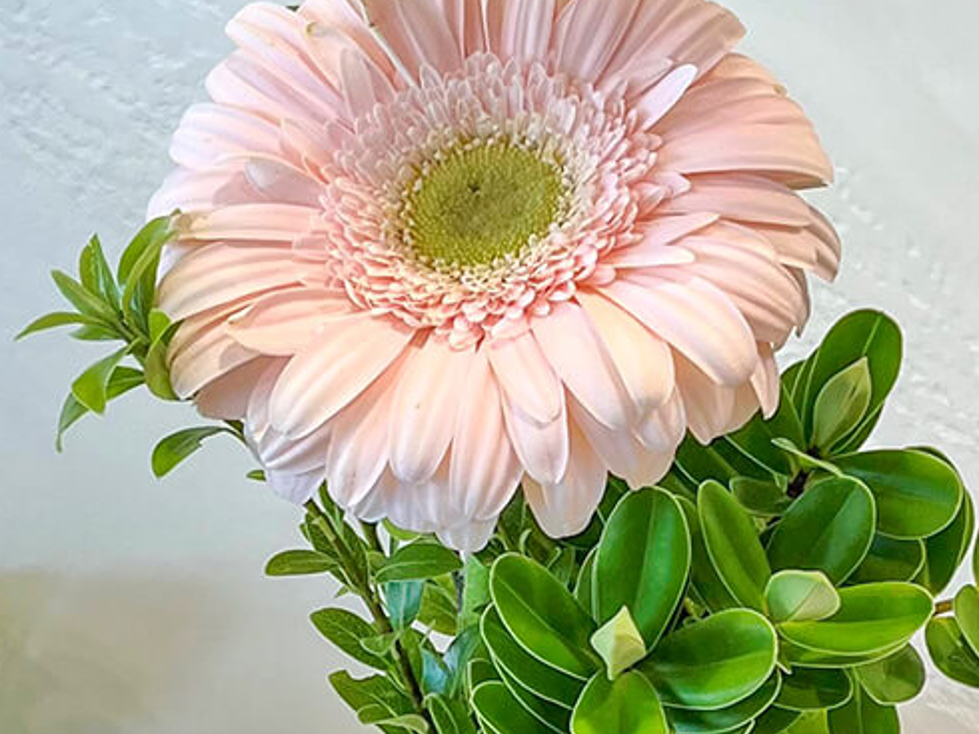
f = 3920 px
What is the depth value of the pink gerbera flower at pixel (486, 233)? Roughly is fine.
around 586 millimeters

